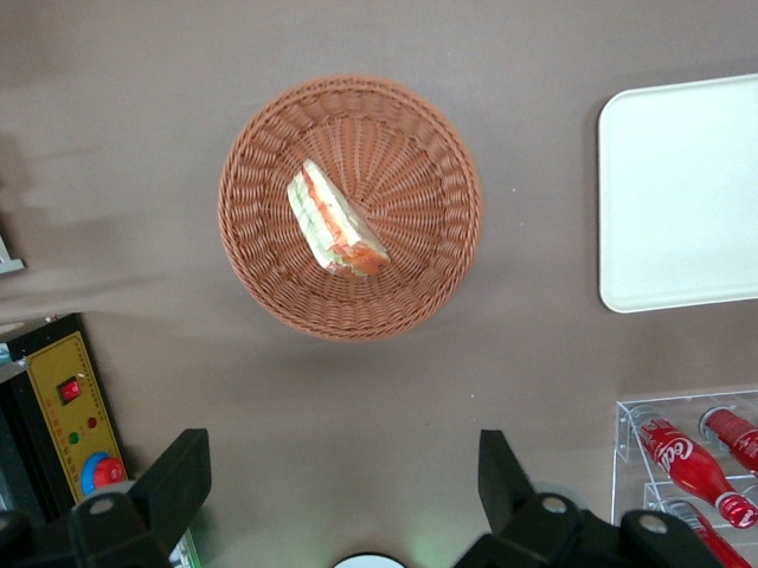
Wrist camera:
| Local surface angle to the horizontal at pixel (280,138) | 53 deg |
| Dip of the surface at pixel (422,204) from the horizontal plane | 4 deg |
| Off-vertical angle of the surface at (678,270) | 90 deg |
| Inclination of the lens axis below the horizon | 77 deg |
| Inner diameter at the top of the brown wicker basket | 275 mm |
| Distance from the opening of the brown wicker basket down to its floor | 47 mm |
